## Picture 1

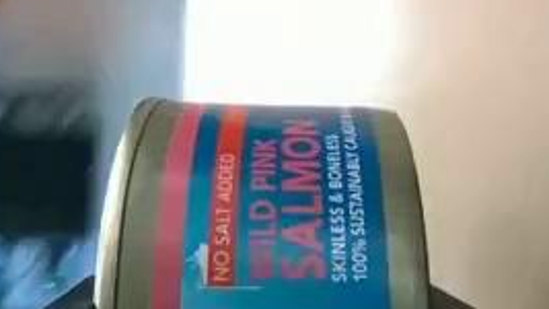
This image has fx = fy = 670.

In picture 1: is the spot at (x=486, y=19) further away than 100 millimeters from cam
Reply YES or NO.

YES

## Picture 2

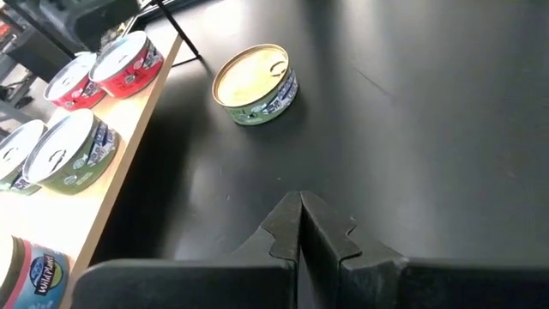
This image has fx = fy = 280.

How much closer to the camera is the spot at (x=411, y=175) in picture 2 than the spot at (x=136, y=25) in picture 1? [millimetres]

2167 millimeters

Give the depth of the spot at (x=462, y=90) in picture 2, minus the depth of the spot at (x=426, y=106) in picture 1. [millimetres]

31 millimeters

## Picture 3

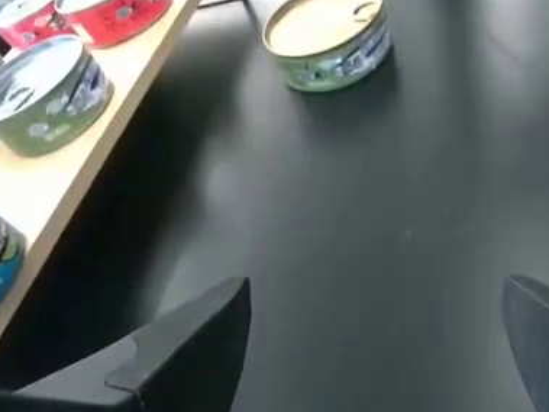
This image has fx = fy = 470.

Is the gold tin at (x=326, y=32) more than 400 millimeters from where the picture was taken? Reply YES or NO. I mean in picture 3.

NO

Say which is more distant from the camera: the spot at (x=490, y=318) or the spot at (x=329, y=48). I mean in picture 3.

The spot at (x=329, y=48)

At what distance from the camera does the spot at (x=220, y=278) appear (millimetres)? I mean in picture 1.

86 millimeters

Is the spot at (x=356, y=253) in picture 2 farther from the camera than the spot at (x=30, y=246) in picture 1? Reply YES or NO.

NO

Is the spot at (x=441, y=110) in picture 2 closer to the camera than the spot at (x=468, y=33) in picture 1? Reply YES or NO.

NO

